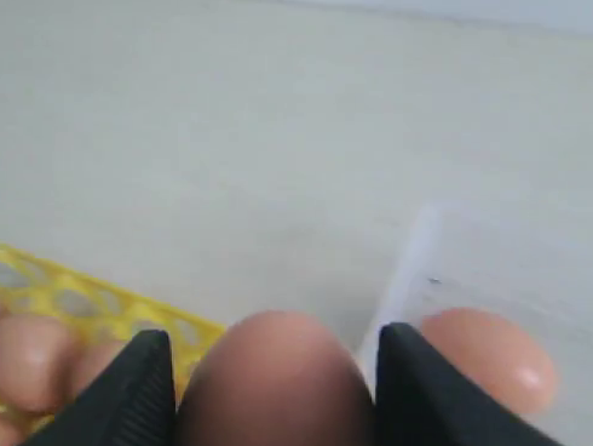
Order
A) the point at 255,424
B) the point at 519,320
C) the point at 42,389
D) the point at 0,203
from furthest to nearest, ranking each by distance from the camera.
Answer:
the point at 0,203 > the point at 519,320 > the point at 42,389 > the point at 255,424

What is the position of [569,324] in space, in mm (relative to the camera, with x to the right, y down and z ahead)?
(132, 49, 302)

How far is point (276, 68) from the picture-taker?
0.402m

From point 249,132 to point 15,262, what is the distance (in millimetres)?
159

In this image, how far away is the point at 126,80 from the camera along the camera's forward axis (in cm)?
41.4

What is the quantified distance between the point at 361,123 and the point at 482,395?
297mm

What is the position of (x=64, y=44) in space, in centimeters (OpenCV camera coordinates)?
(-17.4, -13.4, 43.7)

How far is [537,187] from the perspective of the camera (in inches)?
13.41

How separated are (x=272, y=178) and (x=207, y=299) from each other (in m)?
0.084

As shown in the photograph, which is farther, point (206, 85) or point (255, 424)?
point (206, 85)

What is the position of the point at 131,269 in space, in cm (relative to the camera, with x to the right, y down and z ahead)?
(-9.6, 2.7, 34.5)

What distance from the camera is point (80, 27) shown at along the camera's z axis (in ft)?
1.453

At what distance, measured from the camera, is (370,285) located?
324mm

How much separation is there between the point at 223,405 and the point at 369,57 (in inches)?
12.85

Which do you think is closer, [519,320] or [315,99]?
[519,320]

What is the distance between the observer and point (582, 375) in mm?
290

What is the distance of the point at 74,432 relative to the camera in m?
0.080

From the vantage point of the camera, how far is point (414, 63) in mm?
391

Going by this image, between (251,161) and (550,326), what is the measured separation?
0.188 m

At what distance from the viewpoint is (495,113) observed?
36.6 centimetres

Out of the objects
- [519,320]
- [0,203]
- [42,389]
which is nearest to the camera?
[42,389]

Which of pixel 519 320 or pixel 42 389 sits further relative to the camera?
pixel 519 320

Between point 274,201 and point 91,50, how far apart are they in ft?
0.640
